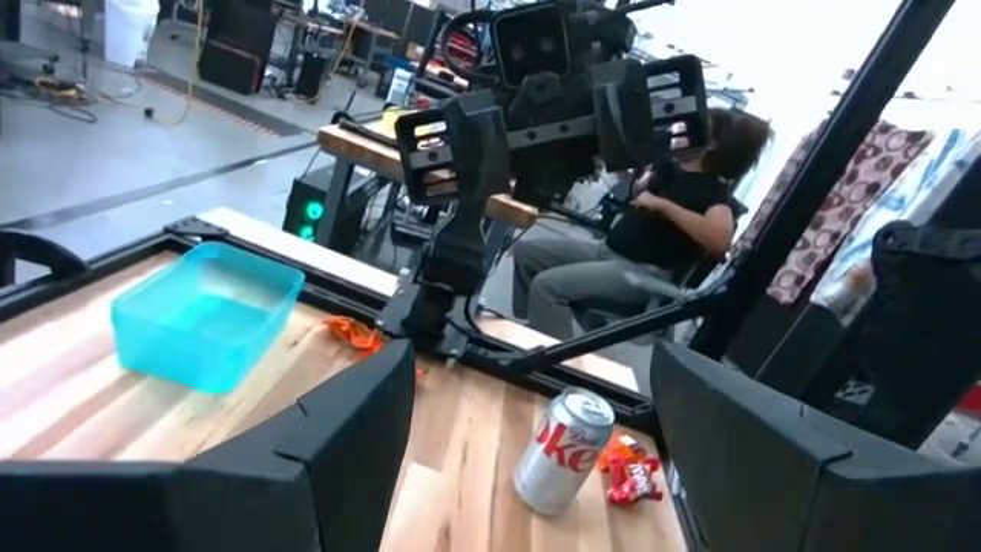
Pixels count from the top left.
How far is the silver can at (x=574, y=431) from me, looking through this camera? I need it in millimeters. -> Approximately 467 mm.
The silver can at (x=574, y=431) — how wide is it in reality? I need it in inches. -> Close to 2.5 in.
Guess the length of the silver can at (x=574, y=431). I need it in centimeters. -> It's 13.4 cm long.
